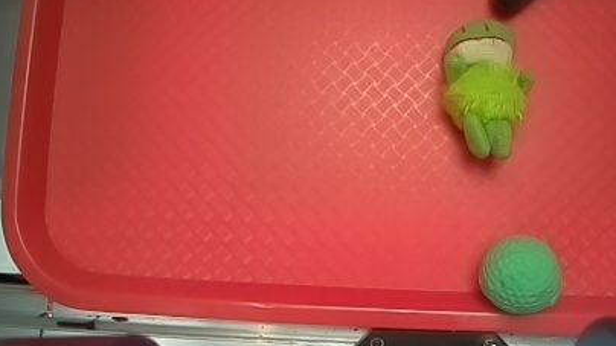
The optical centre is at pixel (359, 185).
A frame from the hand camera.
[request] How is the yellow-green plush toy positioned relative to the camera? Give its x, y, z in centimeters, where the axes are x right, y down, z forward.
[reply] (6.3, -4.5, 25.3)
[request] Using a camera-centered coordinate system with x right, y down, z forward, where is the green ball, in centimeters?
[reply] (7.9, 4.3, 24.8)
